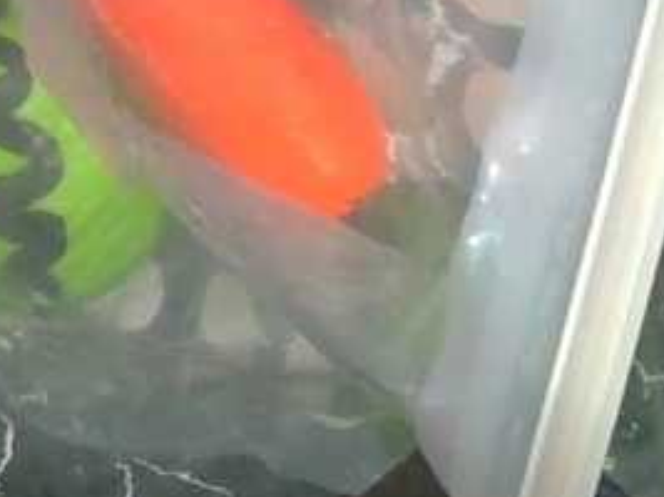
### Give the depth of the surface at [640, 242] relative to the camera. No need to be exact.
About 8 cm.

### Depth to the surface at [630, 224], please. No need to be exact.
About 8 cm.

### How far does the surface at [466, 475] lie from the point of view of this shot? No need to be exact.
About 10 cm.

